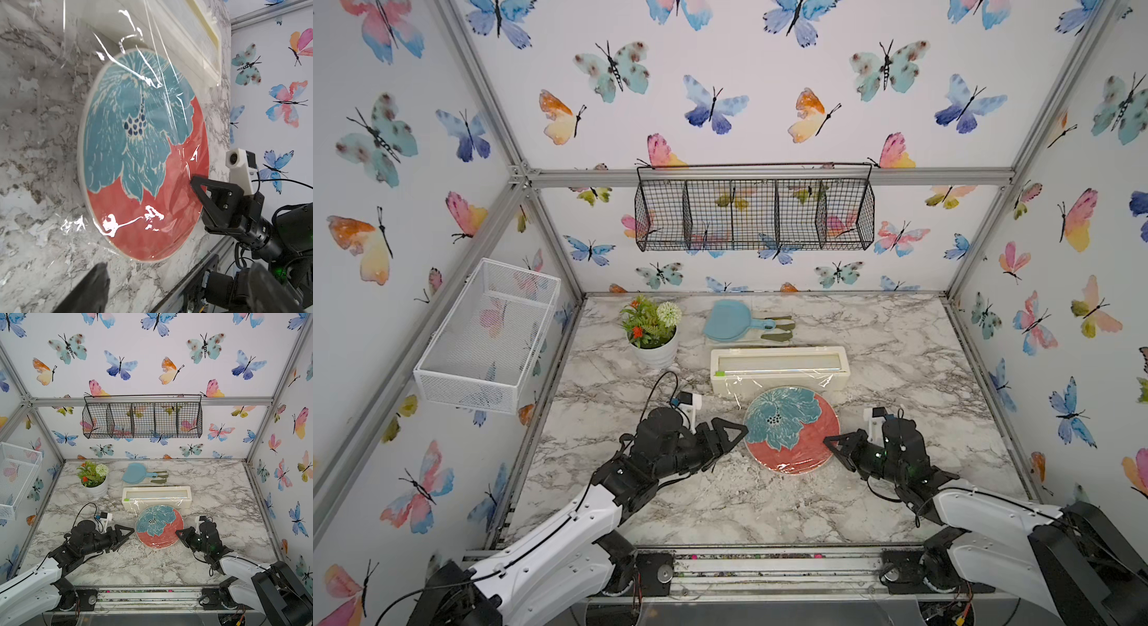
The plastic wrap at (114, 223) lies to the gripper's left.
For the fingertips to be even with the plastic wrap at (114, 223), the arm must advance 71 millimetres.
